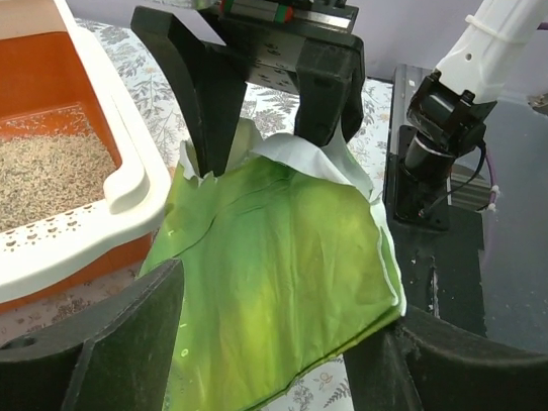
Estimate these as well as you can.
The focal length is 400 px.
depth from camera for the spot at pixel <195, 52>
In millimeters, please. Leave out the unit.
192
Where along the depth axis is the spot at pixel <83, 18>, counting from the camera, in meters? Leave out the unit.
0.827
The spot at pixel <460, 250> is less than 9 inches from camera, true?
no
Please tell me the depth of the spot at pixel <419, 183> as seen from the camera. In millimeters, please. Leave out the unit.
546
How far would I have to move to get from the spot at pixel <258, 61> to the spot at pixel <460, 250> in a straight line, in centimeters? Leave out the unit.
39.5
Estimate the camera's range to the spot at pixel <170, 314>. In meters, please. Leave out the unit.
0.131
